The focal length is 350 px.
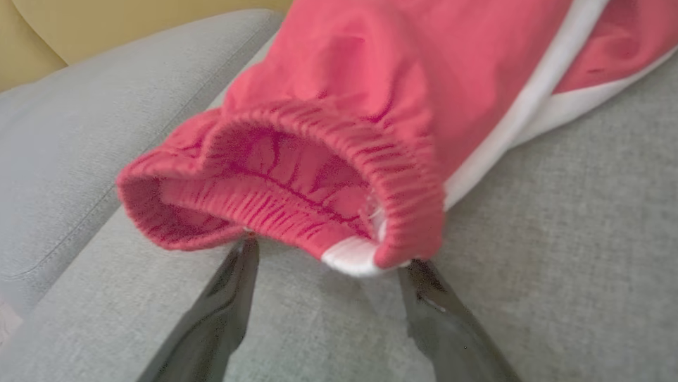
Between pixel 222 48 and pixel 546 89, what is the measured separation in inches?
18.84

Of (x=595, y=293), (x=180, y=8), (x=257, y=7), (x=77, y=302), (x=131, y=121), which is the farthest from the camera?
(x=180, y=8)

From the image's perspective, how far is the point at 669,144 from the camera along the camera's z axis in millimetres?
103

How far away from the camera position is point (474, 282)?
0.096 metres

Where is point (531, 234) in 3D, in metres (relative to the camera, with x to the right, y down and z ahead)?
(0.056, 0.013, 0.099)

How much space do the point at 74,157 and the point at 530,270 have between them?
48.3 centimetres

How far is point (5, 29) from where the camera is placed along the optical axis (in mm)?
1143

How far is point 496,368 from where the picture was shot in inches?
2.46

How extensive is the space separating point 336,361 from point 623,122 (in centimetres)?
11.9

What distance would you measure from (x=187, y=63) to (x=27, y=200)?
0.859 ft

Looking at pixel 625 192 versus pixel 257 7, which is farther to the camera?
pixel 257 7

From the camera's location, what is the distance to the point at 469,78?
108 millimetres

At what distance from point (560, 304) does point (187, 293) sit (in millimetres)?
129

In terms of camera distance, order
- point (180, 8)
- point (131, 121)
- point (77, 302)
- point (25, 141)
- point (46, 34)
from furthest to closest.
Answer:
point (46, 34) > point (180, 8) > point (25, 141) > point (131, 121) > point (77, 302)

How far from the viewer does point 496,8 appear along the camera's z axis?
4.65 inches

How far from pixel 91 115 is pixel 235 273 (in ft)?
1.639

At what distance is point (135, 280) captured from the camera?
15.8 centimetres

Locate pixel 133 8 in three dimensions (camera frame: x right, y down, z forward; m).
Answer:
(-0.473, -0.421, 0.797)

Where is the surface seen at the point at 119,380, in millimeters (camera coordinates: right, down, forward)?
(-83, 72, 119)

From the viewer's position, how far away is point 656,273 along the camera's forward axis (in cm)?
8.2

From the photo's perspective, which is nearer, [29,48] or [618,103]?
[618,103]

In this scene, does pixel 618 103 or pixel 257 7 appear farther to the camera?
pixel 257 7

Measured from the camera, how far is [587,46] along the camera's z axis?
11.6cm
